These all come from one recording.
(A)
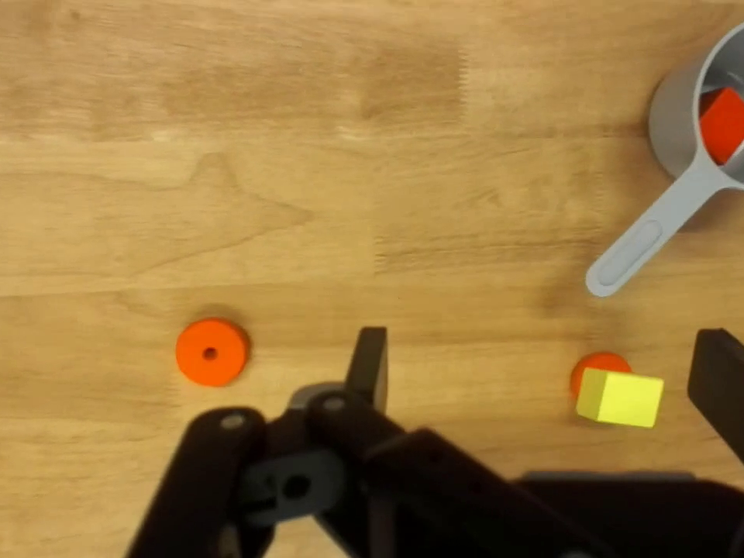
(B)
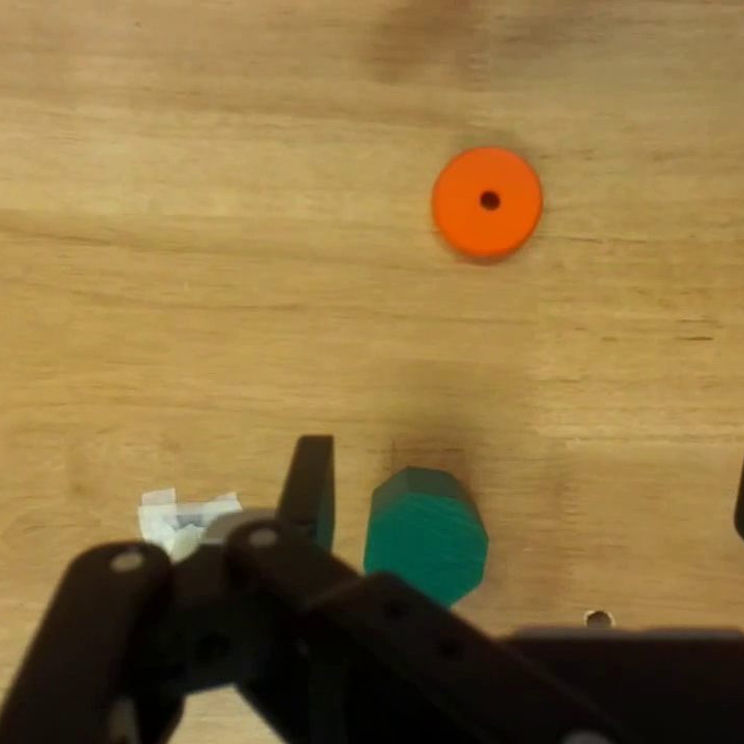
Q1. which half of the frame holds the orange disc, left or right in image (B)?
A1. right

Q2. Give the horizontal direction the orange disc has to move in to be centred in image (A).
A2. right

